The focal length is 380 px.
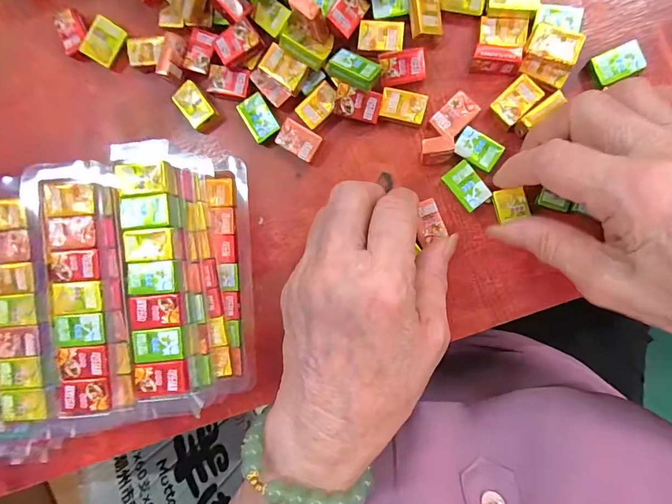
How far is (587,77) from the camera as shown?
19.9cm

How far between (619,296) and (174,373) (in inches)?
8.28

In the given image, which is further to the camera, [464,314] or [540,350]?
[540,350]

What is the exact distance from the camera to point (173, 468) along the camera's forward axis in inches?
17.04

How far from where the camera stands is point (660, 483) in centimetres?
16.9

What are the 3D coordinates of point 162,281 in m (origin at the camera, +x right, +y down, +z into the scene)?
(-0.086, 0.015, 0.198)

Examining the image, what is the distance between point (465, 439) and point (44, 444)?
258 mm

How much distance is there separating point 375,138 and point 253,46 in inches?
3.38

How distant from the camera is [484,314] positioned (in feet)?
0.697

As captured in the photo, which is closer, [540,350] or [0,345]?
[0,345]

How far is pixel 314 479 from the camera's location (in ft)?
0.558

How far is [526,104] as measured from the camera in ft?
0.649

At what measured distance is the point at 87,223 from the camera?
20.8cm

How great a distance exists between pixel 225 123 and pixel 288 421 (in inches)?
6.86

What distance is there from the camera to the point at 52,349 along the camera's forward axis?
0.213m

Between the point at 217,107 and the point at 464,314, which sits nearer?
the point at 464,314

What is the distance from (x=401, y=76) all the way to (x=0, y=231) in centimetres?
23.1

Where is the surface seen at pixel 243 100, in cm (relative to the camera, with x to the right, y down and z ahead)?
(-5.4, -9.0, 22.9)

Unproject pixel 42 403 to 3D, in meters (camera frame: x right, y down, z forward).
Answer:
(-0.154, 0.080, 0.215)

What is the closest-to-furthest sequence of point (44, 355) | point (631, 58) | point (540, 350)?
point (631, 58) < point (44, 355) < point (540, 350)

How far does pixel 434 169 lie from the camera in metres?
0.216

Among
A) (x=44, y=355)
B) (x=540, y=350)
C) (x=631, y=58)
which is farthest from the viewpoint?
(x=540, y=350)

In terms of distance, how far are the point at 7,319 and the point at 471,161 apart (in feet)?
0.867
